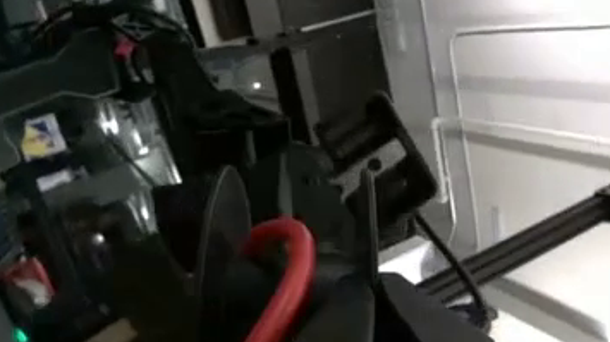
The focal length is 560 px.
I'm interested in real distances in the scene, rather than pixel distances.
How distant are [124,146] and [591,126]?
263.1cm

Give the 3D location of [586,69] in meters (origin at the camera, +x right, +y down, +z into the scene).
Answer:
(1.289, -0.462, 2.541)

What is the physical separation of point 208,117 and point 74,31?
0.25 meters

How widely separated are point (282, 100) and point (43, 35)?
3.10m

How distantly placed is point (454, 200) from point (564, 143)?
0.95 meters

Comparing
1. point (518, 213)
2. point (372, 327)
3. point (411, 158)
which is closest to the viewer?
point (372, 327)

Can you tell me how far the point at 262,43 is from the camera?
3.32 meters

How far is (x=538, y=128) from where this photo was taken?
287.1 cm

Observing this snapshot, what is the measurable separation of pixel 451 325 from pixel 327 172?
161mm

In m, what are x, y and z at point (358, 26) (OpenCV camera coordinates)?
(0.338, -0.911, 3.571)

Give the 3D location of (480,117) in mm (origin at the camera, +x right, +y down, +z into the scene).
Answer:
(1007, -303, 3199)

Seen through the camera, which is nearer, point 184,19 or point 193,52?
point 193,52

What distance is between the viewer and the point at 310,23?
11.318 ft

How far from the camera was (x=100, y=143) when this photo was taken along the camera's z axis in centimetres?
342.5

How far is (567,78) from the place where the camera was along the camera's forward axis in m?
2.63

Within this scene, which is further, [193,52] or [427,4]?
[427,4]

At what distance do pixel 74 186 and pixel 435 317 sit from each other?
11.931 ft

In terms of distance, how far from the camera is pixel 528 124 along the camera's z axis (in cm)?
291.6

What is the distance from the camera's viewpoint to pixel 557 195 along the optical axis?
291.3 centimetres

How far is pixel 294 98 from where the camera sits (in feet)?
11.58

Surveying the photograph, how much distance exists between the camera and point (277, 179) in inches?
8.20

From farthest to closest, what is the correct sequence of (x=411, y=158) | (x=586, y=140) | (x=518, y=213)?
(x=518, y=213) > (x=586, y=140) > (x=411, y=158)
